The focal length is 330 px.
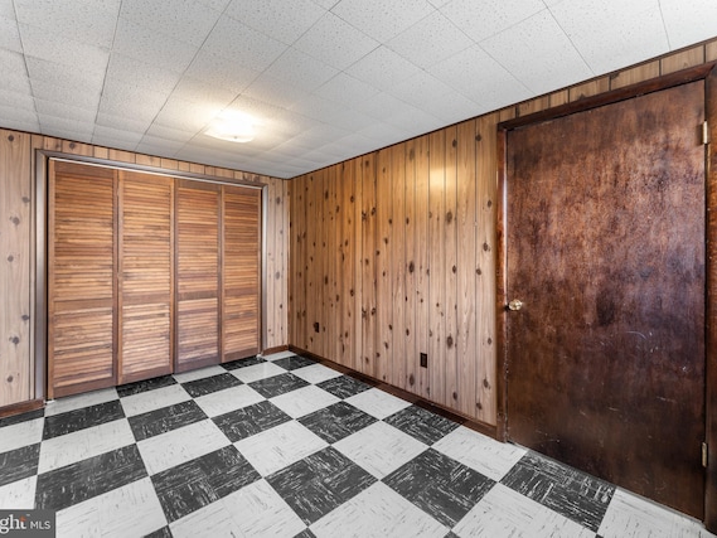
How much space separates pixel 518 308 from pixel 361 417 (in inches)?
56.6

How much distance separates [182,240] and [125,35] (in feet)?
7.77

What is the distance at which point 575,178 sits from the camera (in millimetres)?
1887

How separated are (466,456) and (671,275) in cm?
152

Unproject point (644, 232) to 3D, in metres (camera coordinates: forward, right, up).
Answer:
(1.65, 1.48, 0.19)

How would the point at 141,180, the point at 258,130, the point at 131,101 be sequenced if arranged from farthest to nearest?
the point at 141,180, the point at 258,130, the point at 131,101

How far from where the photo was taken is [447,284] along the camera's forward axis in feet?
8.40

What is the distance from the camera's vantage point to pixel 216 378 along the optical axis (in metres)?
3.46

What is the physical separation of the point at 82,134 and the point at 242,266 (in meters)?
1.86

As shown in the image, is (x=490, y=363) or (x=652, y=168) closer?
(x=652, y=168)

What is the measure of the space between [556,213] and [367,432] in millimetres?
1925

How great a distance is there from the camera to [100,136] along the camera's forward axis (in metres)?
2.87

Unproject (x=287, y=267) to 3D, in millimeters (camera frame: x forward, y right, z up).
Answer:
(4469, -932, 18)

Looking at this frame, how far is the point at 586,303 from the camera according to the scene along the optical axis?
1.86 meters

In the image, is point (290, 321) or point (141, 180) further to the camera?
point (290, 321)

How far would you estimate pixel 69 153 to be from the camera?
9.85 feet

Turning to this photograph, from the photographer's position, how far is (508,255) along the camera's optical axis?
7.18 feet

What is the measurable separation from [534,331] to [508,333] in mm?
174

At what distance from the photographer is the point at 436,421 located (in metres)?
2.50

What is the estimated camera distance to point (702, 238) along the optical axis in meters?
1.49

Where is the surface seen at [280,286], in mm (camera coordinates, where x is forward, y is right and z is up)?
(4414, -1019, -232)

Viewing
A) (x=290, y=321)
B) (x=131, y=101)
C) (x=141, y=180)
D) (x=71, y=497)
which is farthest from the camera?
(x=290, y=321)
